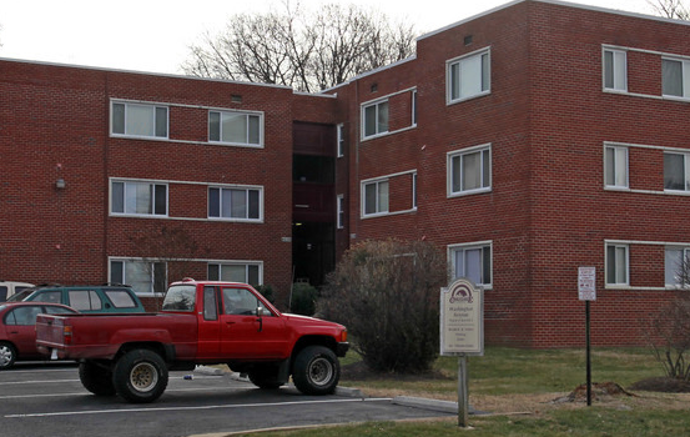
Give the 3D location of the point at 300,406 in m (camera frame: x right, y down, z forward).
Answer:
(-0.66, 2.74, 17.73)

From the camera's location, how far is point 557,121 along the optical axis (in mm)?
34564

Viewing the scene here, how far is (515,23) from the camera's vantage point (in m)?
34.8

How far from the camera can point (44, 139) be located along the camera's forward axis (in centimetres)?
4067

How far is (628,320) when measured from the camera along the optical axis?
35034 mm

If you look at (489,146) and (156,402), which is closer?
(156,402)

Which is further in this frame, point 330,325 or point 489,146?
point 489,146

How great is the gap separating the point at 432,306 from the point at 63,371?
759cm

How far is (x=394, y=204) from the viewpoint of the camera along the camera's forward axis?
41146mm

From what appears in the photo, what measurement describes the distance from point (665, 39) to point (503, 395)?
804 inches

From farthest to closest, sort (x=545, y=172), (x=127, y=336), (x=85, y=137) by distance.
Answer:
(x=85, y=137) → (x=545, y=172) → (x=127, y=336)

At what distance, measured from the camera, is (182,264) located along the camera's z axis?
42239 mm

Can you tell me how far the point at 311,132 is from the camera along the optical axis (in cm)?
4778

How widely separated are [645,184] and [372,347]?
16.2 meters

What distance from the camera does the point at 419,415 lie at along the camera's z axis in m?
16.8

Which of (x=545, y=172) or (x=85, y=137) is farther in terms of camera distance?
(x=85, y=137)

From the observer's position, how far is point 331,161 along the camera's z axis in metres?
48.8

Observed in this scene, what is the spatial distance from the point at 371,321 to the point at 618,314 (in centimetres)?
1453

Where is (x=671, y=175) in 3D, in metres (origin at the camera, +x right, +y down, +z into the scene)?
(9.91, -1.31, 36.63)

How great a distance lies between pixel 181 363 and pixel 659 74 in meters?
22.7

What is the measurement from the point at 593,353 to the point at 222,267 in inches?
672

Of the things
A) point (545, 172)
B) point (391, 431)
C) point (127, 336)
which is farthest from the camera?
point (545, 172)

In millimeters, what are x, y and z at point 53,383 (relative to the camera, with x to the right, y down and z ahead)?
(-5078, 2874, 21110)
